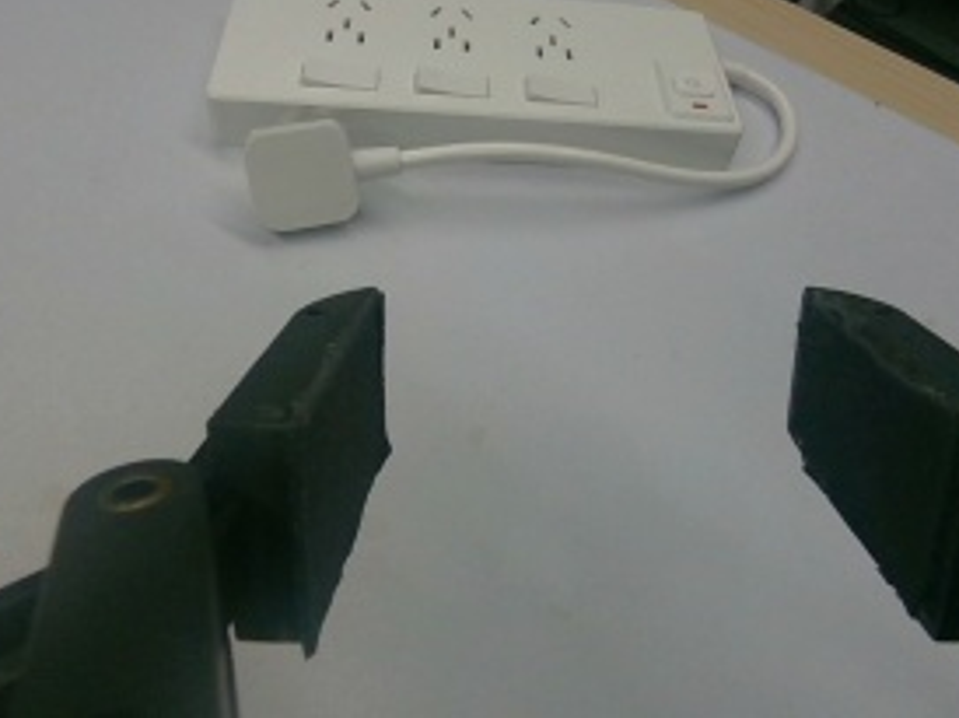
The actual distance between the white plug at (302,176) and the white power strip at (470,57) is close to 0.096 metres.
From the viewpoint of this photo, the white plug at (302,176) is 0.265 metres away.
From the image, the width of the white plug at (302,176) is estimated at 0.036 metres.
